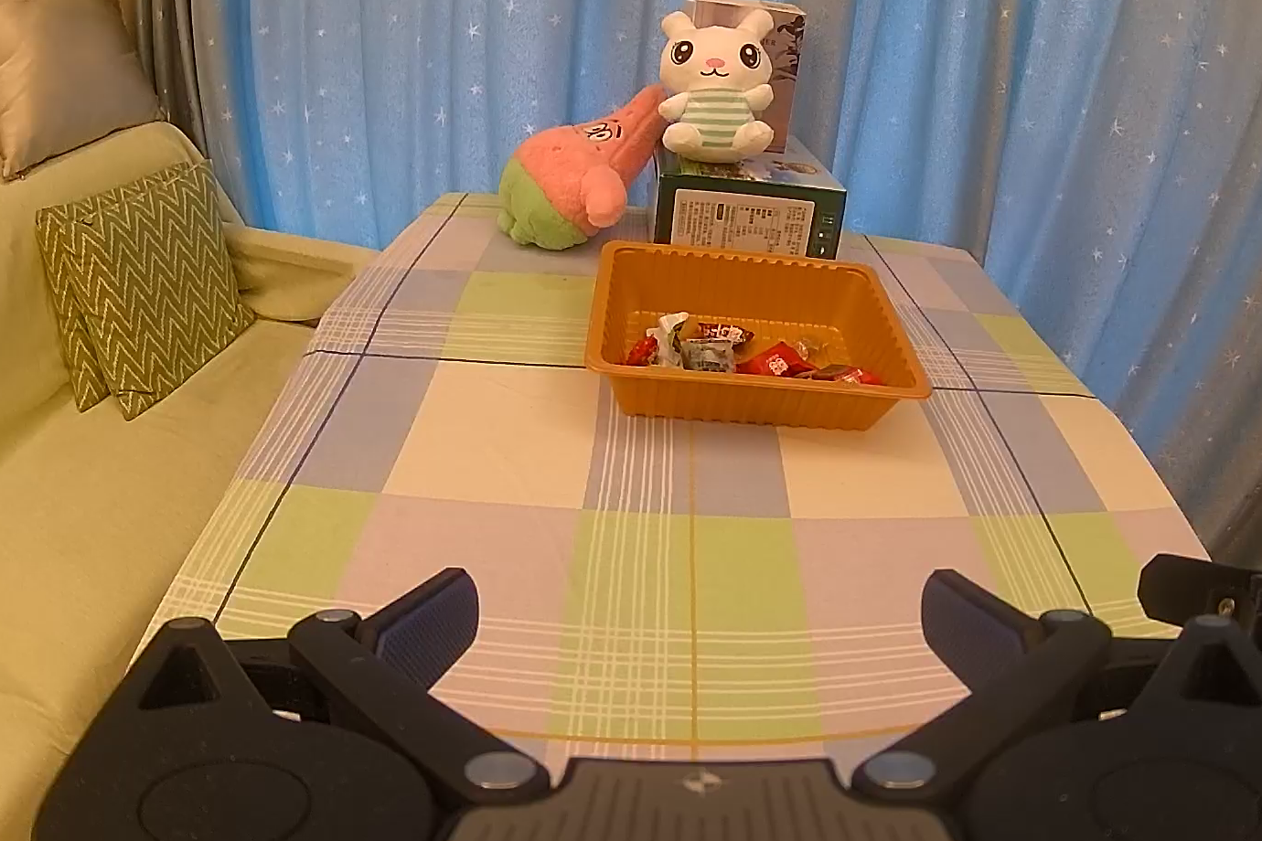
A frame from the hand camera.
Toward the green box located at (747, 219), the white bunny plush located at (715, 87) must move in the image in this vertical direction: down.
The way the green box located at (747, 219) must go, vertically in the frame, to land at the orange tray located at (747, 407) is down.
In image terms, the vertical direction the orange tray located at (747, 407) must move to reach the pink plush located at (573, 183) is up.
